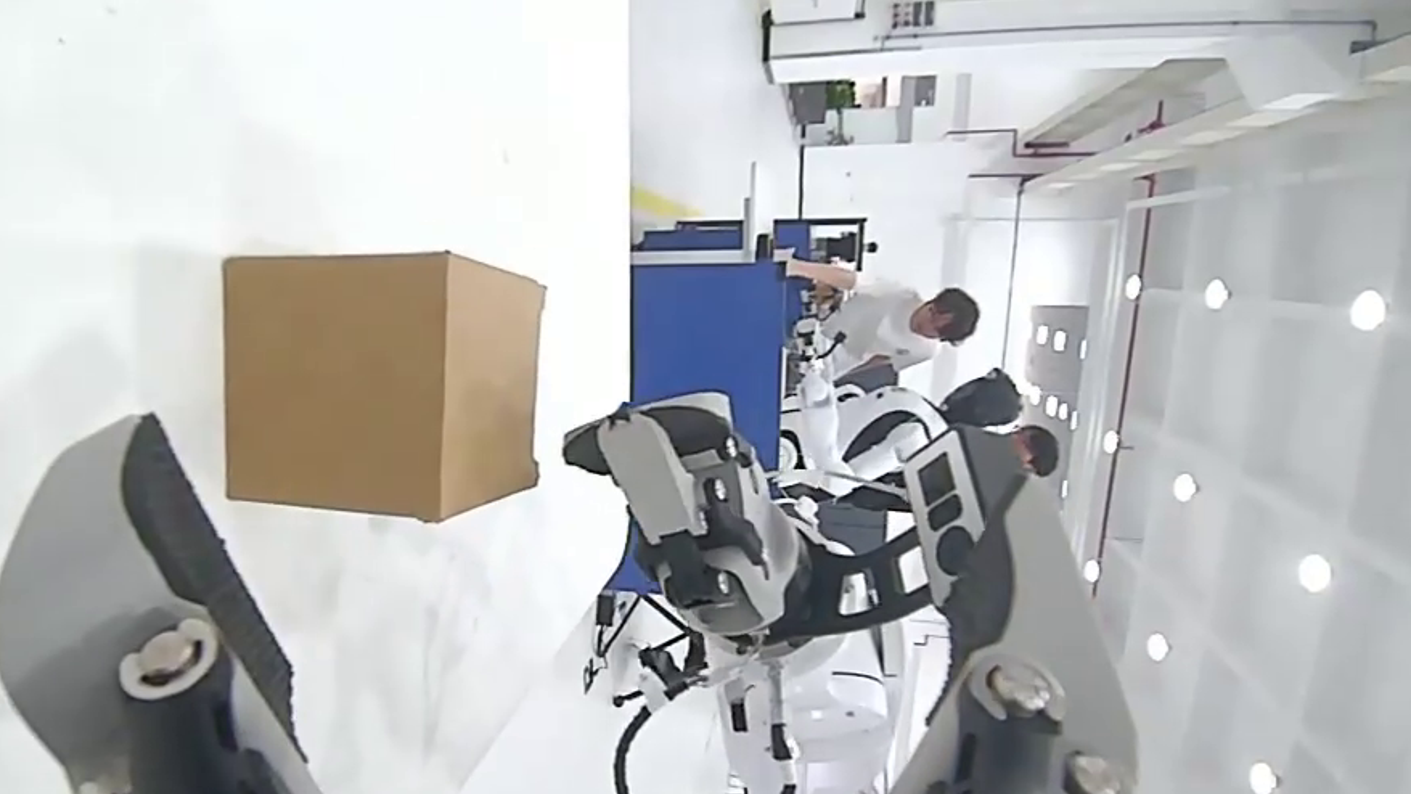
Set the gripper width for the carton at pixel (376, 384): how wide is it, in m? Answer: Close to 0.108 m.
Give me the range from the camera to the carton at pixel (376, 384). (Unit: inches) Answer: Approximately 9.3 in.
